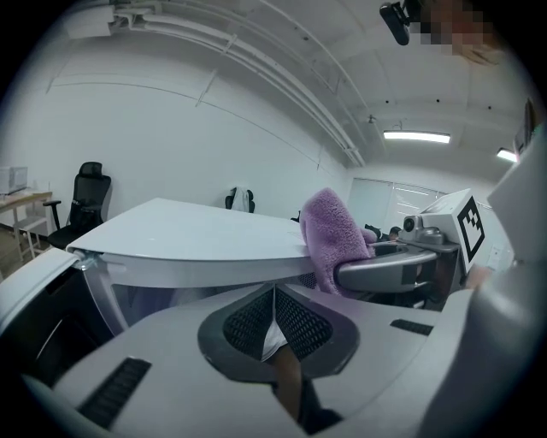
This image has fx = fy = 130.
How far is pixel x=275, y=189 from where the picture was taken?
Answer:
About 217.4cm.
Does the camera see pixel x=368, y=236 at a greater distance than pixel x=231, y=213?
Answer:
nope
Need depth of pixel x=345, y=138 from the camera.
Answer:
It's about 216.7cm away.
Say whether pixel x=188, y=269 sits closer to the lens than pixel x=223, y=105 does.
Answer:
yep
